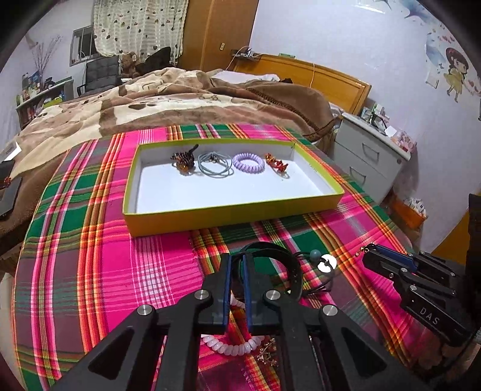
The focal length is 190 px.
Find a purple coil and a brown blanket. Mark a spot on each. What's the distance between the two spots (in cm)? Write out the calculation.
Purple coil: pixel (241, 166), depth: about 27.9 cm
Brown blanket: pixel (167, 96), depth: about 80.3 cm
Difference in the image plane: about 66.2 cm
Depth difference = 80.3 - 27.9 = 52.4 cm
Total distance = sqrt(difference in the image plane^2 + depth difference^2) = sqrt(66.2^2 + 52.4^2) = 84.4 cm
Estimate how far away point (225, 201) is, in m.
0.228
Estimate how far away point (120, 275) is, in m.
0.137
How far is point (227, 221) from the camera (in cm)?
19.6
